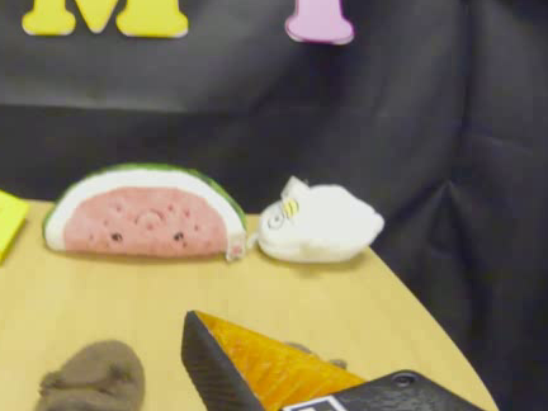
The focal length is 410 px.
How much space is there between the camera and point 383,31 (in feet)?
2.90

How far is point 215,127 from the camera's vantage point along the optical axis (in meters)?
0.87

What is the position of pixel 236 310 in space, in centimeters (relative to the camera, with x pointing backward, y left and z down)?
(-52.7, 3.9, 15.7)

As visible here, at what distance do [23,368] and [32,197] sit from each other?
60.9cm

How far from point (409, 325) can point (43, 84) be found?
850mm

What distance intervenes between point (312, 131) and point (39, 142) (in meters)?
0.62

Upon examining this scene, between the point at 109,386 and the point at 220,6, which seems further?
the point at 220,6

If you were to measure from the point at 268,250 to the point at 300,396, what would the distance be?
22.31 inches

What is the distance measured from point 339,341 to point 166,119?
0.62 metres

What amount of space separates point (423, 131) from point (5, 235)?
964mm

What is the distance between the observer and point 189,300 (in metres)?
0.53

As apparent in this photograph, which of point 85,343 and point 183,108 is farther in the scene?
point 183,108

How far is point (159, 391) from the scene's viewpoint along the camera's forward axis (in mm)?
356

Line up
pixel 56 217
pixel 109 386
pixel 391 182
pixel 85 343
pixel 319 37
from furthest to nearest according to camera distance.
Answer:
pixel 391 182 > pixel 319 37 > pixel 56 217 > pixel 85 343 > pixel 109 386

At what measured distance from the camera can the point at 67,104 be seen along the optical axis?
2.448 feet

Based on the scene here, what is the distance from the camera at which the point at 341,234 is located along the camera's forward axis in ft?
2.08

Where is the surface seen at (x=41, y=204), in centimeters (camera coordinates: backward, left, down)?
(-72.7, 46.1, 1.0)

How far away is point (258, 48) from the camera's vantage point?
821mm

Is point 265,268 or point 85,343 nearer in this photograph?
point 85,343

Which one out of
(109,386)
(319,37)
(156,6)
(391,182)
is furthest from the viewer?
(391,182)

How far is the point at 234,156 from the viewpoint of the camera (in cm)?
91.3

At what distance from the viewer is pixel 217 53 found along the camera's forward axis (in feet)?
2.63

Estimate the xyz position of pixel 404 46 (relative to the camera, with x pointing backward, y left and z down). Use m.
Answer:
(-0.908, -0.358, -0.404)
